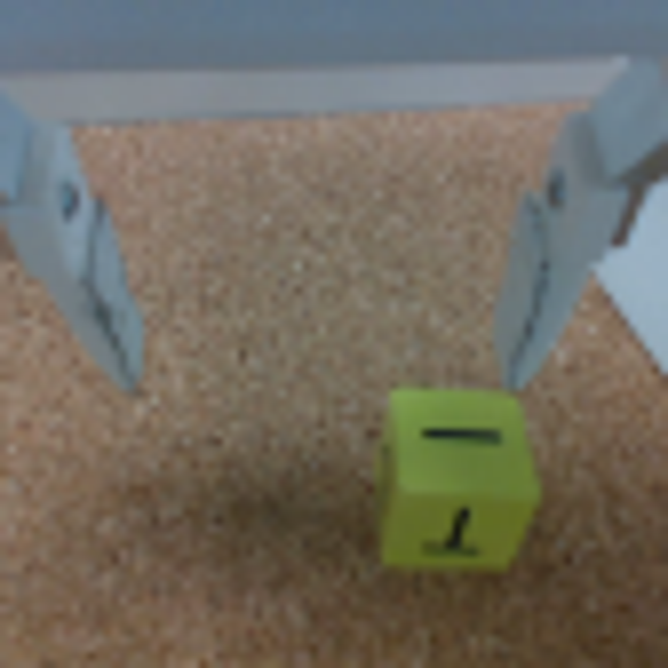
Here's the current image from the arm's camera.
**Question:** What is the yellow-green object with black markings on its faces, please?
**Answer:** A cube-shaped block.

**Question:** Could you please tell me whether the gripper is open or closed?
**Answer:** The gripper is open.

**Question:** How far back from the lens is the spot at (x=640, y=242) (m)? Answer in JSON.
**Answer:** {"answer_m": 0.286}

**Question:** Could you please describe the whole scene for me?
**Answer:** Two grey gripper fingers reach in from the left and right over a speckled brown surface that looks like cork. A yellow-green cube with black markings sits below the right finger. A pale strip with a blue-grey area beyond it runs along the top, and part of a white object shows at the right edge.

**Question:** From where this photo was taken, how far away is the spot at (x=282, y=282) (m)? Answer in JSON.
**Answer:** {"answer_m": 0.304}

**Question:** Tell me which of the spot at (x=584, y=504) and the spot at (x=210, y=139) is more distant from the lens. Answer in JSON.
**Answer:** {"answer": "spot at (x=210, y=139)"}

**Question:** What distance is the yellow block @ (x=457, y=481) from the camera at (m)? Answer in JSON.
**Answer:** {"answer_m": 0.202}

